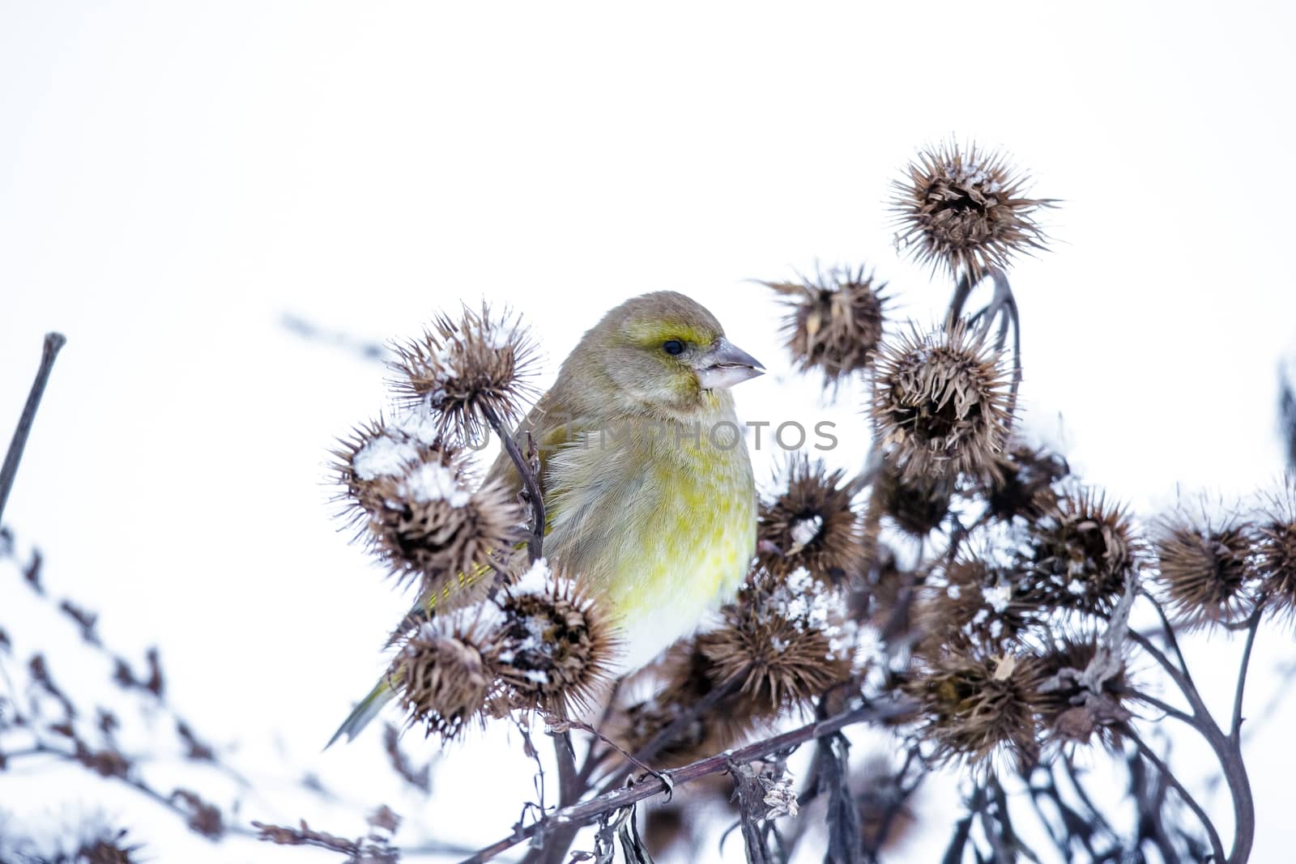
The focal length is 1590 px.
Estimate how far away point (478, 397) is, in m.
0.274
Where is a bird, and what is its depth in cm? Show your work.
Position in the image: (641, 473)
Edge pixels: (617, 667), (691, 302)
Apparent size = sqrt((691 - 617)**2 + (667 - 302)**2) = 372 px
True size ~ 9.0 cm
Depth = focal length * true size / apparent size = 1590 * 9.0 / 372 = 38.5 cm
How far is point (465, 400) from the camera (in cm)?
27.5
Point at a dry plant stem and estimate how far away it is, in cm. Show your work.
Position in the image: (526, 483)
Edge pixels: (488, 406), (542, 553)
Apparent size = sqrt((542 - 488)**2 + (553 - 406)**2) = 157 px
True size ~ 2.7 cm
Depth = focal length * true size / apparent size = 1590 * 2.7 / 157 = 27.3 cm
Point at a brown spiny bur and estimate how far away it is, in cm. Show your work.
Position in the image: (941, 402)
Edge pixels: (935, 329), (949, 475)
Apparent size = sqrt((949 - 935)**2 + (475 - 329)**2) = 147 px
True size ~ 2.8 cm
Depth = focal length * true size / apparent size = 1590 * 2.8 / 147 = 30.3 cm
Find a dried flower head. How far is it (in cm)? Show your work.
Position in the image: (965, 210)
Edge pixels: (894, 189), (1046, 237)
Apparent size = sqrt((1046 - 894)**2 + (237 - 189)**2) = 159 px
True size ~ 3.1 cm
Depth = focal length * true size / apparent size = 1590 * 3.1 / 159 = 31.0 cm
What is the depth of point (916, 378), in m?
0.305
